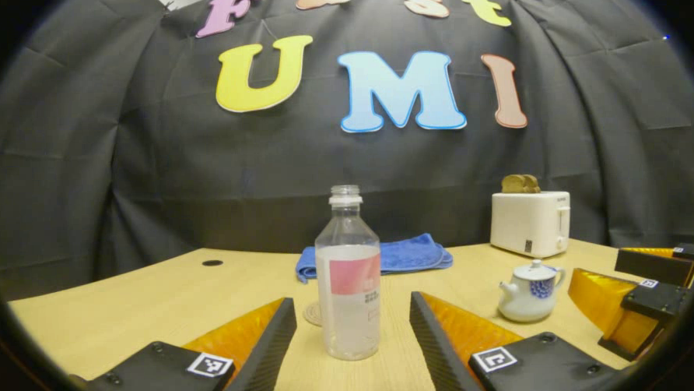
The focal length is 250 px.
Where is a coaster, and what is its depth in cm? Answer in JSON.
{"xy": [313, 315], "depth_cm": 33.1}
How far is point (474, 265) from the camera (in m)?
0.494
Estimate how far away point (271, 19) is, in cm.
74.6
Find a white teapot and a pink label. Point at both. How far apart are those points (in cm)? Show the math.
White teapot: pixel (527, 301), depth ≈ 21.5 cm
Pink label: pixel (355, 274), depth ≈ 20.9 cm
Offset in the image plane ≈ 23.0 cm
Depth offset = 21.5 - 20.9 = 0.6 cm
Total distance = √(offset in the image plane² + depth offset²) = √(23.0² + 0.6²) = 23.0 cm
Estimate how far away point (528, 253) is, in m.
0.461
